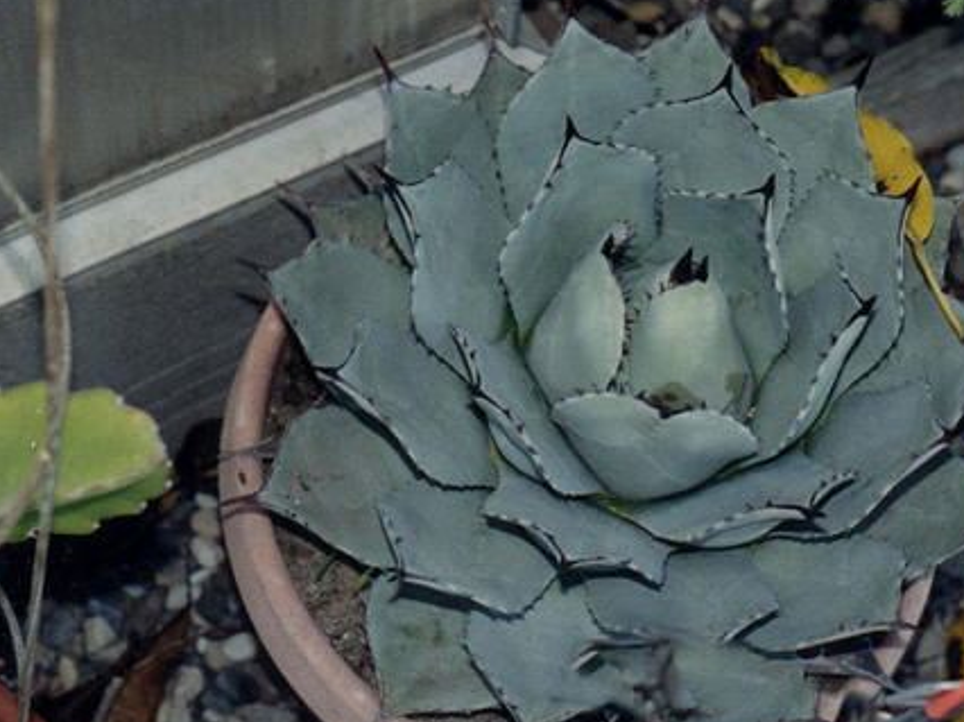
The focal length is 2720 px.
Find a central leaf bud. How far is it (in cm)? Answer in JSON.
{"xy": [689, 345], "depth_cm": 117.8}
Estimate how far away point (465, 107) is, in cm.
128.2
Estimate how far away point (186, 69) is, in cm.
141.2
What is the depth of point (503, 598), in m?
1.196
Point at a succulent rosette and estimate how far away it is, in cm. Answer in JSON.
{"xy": [627, 394], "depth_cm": 117.2}
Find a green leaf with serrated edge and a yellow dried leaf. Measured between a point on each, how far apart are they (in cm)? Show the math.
Green leaf with serrated edge: pixel (741, 503), depth ≈ 119.3 cm
Yellow dried leaf: pixel (885, 173), depth ≈ 138.7 cm
Offset in the image plane ≈ 17.0 cm
Depth offset = 138.7 - 119.3 = 19.4 cm
Distance = sqrt(offset in the image plane^2 + depth offset^2) = sqrt(17.0^2 + 19.4^2) = 25.8 cm
